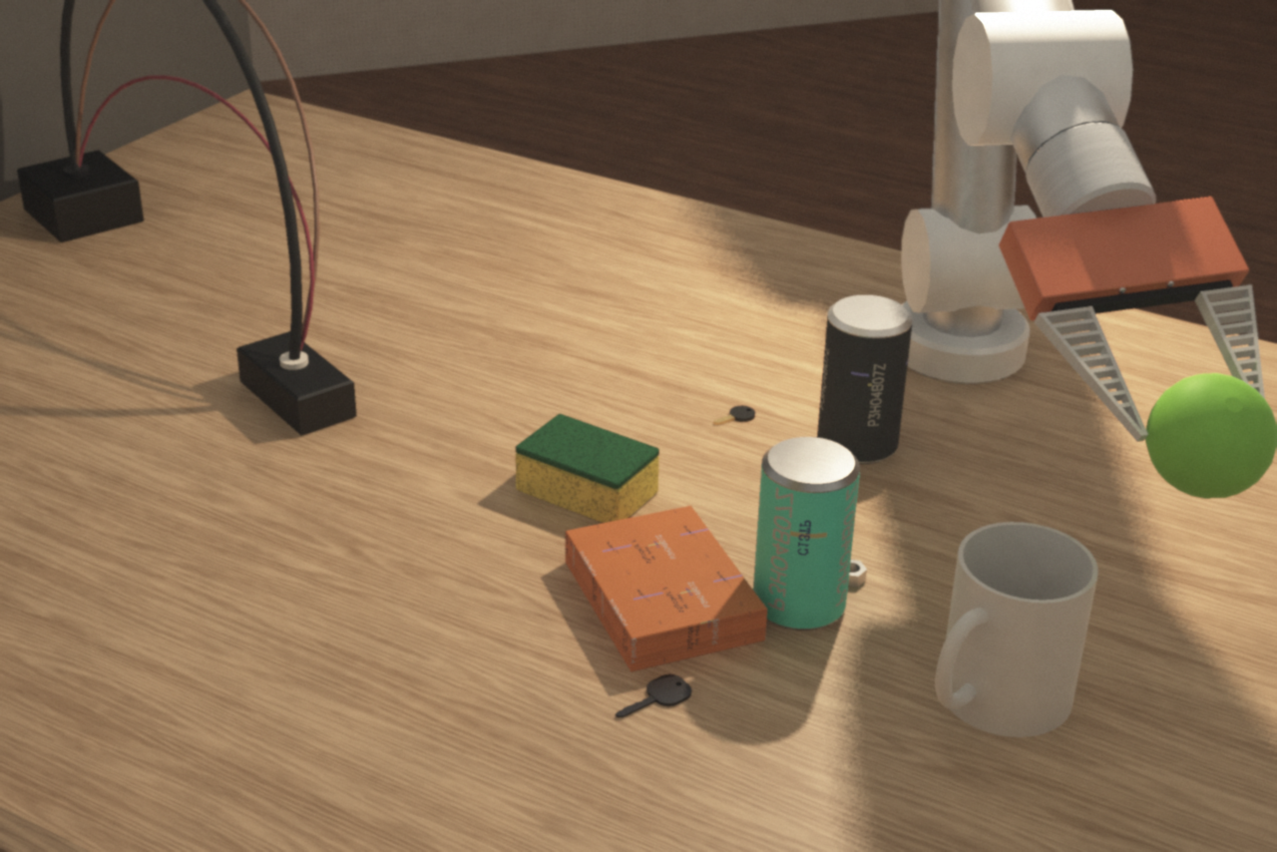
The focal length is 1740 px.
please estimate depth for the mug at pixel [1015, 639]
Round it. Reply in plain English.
That's 1.1 metres.
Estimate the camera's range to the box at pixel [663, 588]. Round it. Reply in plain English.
Somewhere near 1.2 metres.
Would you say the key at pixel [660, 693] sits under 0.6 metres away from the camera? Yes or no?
No
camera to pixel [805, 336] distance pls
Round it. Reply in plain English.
Its depth is about 1.6 metres.
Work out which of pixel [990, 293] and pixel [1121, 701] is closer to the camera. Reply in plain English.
Should be pixel [1121, 701].
